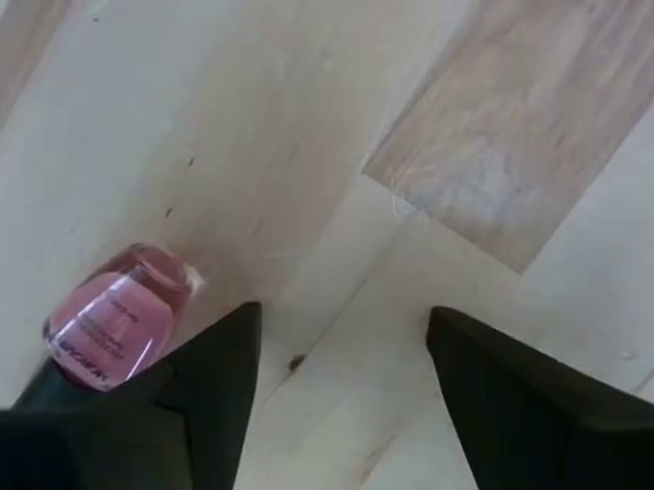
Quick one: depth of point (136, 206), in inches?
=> 3.7 inches
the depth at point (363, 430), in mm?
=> 104 millimetres
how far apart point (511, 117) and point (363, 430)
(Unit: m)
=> 0.077 metres
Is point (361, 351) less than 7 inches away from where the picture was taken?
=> Yes
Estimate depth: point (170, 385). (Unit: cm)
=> 6.4 centimetres
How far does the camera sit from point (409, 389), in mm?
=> 102 millimetres
